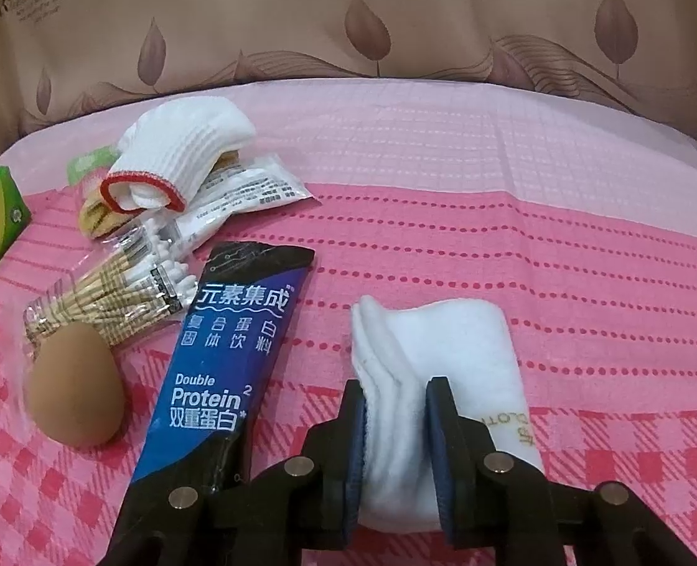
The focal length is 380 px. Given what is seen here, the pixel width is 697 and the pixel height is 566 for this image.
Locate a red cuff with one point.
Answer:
(145, 178)

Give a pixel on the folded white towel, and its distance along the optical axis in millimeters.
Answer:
(433, 370), 114 millimeters

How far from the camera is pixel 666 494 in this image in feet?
0.28

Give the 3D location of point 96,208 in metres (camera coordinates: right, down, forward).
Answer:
(-0.156, -0.046, 0.197)

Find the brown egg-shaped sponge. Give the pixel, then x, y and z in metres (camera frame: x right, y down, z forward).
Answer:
(73, 389), at (-0.098, 0.035, 0.106)

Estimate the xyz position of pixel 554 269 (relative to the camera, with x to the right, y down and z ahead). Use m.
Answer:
(0.100, -0.007, 0.167)

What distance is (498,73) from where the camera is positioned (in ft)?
1.07

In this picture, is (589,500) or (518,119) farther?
(518,119)

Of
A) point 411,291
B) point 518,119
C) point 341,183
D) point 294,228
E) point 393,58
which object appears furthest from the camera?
point 393,58

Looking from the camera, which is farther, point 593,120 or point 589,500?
point 593,120

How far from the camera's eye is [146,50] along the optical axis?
0.38 metres

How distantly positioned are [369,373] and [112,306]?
124 millimetres

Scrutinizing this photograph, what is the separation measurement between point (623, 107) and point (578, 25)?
108 millimetres

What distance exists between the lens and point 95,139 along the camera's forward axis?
1.204ft

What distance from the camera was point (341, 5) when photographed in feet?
1.01

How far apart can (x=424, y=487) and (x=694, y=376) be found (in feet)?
0.44

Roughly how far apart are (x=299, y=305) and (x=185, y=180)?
0.09 m

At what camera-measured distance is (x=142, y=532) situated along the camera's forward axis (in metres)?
0.05

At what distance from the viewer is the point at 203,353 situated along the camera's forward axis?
0.13 metres

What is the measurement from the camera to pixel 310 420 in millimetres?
129

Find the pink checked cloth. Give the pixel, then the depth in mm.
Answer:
(676, 432), 101 mm
